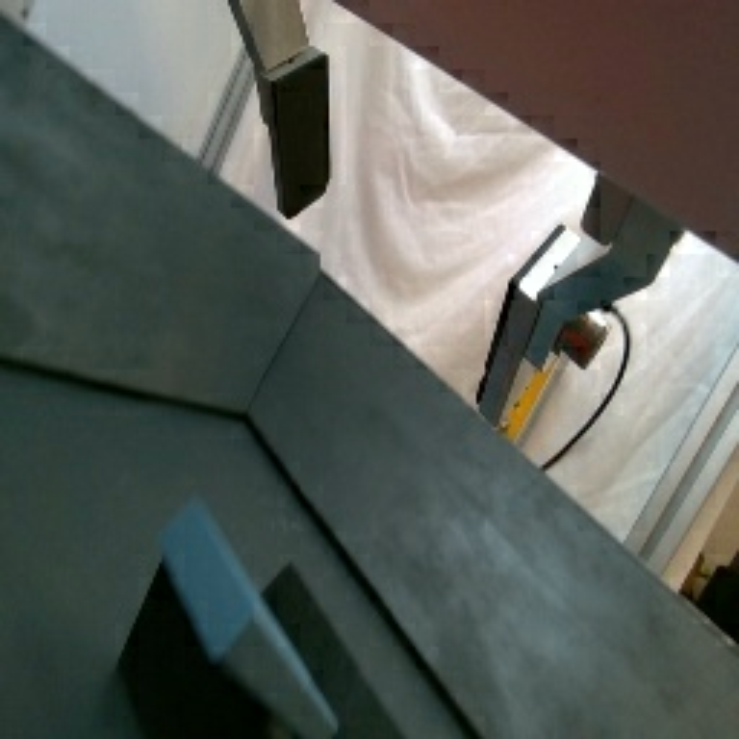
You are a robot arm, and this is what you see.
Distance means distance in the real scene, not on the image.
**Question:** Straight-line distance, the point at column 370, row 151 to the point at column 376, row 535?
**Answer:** About 0.597 meters

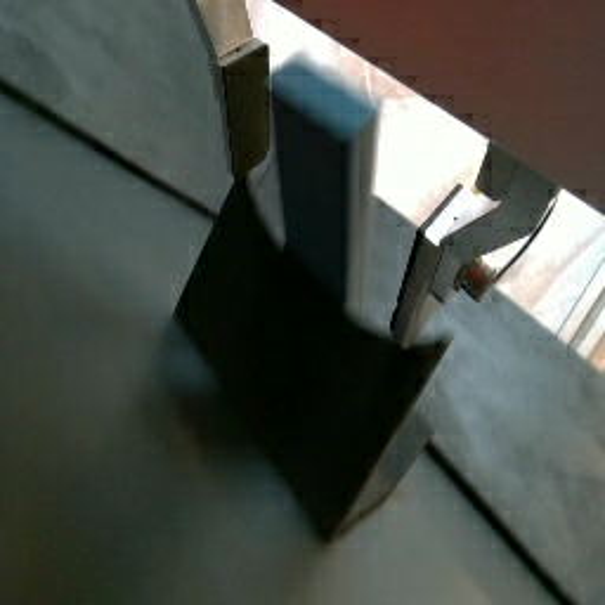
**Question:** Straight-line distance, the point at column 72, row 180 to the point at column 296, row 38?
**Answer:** About 0.749 meters

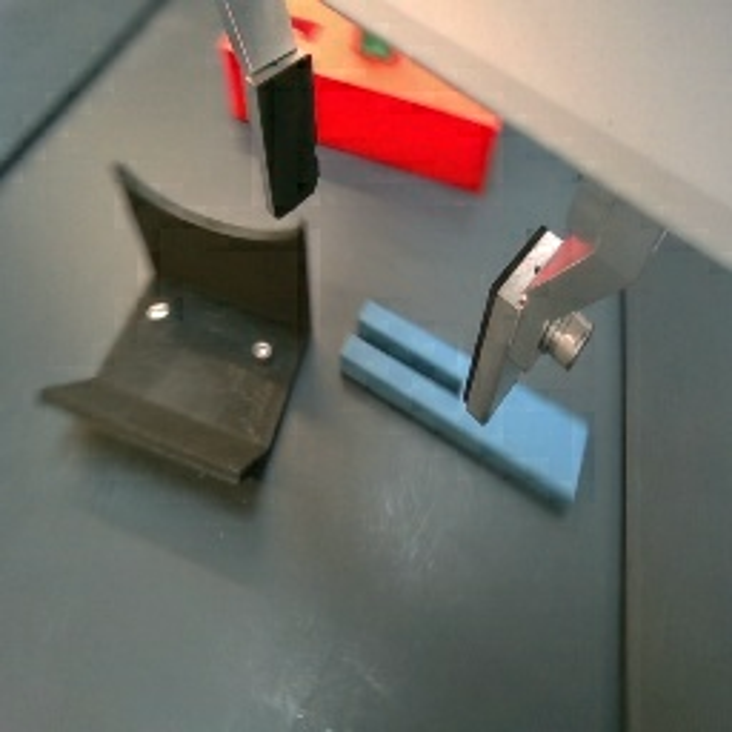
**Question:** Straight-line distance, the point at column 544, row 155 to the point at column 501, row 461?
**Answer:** About 0.247 meters

